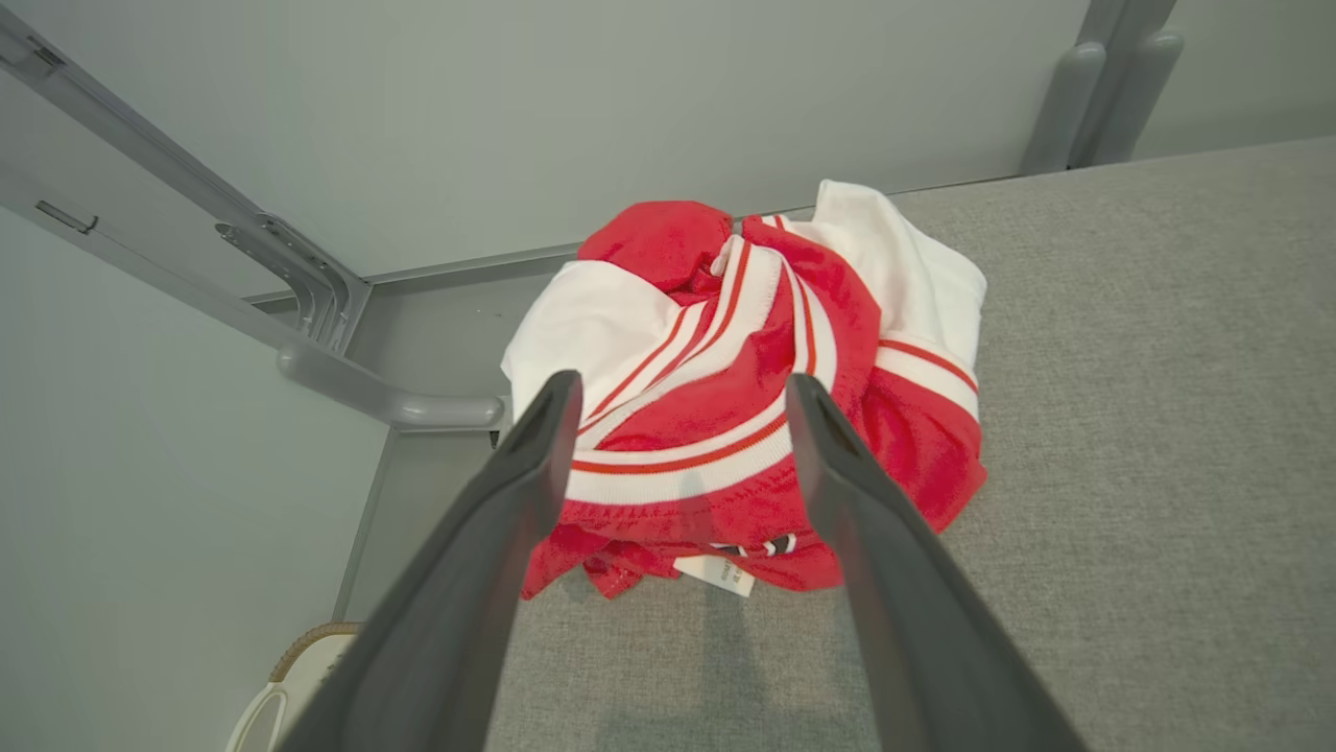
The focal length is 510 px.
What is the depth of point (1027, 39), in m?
0.43
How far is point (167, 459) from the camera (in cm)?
41.9
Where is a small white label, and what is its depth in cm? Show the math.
Pixel: (716, 571)
Edges: (681, 557), (754, 585)
Apparent span = √((754 − 681)² + (585 − 557)²) = 78 px
True span ≈ 2.9 cm
Depth = focal length × true span / apparent span = 510 × 2.9 / 78 = 19.0 cm
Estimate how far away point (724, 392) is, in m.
0.18
